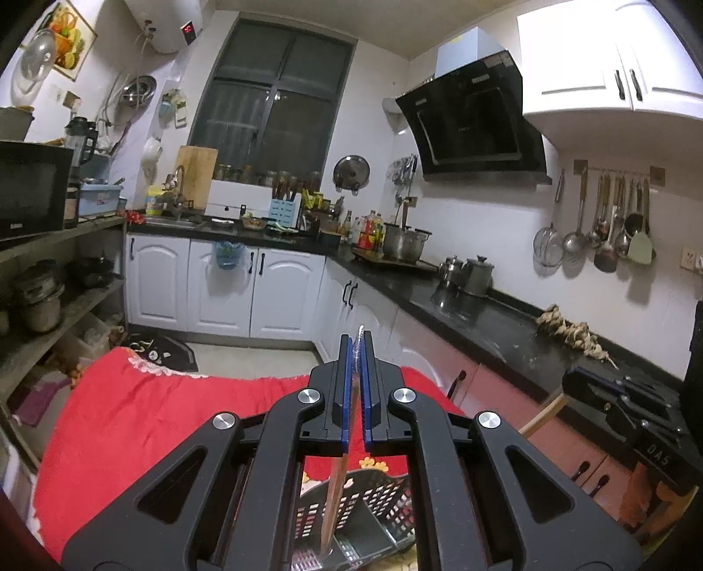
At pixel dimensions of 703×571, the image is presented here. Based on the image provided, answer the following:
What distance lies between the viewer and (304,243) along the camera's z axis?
1.66 m

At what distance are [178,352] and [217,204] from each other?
1.10m

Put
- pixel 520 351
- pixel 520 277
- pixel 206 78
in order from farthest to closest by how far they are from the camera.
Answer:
pixel 206 78
pixel 520 277
pixel 520 351

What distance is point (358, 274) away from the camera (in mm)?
1188

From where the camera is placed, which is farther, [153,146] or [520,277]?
[153,146]

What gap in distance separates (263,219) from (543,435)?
1940 mm

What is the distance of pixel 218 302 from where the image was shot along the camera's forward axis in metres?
1.48

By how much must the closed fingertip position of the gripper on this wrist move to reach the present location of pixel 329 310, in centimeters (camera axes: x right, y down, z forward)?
(-12.3, 13.8, 139.6)

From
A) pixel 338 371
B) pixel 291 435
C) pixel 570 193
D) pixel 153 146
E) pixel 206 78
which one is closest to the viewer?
pixel 291 435

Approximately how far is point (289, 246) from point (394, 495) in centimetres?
143.7

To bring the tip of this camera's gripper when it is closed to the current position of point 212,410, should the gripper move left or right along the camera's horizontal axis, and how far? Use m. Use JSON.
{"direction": "left", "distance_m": 0.247}

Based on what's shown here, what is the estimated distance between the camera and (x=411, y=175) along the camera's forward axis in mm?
1875

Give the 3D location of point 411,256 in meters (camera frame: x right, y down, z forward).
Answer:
(0.317, -0.122, 1.387)

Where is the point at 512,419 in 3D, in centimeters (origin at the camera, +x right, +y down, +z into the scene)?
(34.4, 29.7, 44.5)

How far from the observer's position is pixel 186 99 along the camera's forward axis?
1453 millimetres

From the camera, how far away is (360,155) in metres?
2.08

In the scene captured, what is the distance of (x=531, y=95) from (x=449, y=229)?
926mm

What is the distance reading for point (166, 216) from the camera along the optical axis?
156.7 cm

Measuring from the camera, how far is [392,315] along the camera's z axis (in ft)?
3.09

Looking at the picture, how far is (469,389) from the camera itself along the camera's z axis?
57.9 cm

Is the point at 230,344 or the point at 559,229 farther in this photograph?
the point at 230,344

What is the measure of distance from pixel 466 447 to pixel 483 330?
0.68 metres

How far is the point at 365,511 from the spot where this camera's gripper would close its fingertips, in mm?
220

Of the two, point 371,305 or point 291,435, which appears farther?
point 371,305

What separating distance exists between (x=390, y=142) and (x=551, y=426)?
2.30 meters

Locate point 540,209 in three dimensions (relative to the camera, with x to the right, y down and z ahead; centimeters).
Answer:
(81.3, -30.1, 93.0)

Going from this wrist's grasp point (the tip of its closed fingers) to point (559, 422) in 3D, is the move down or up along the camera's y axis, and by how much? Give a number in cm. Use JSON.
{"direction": "down", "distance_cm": 23.2}
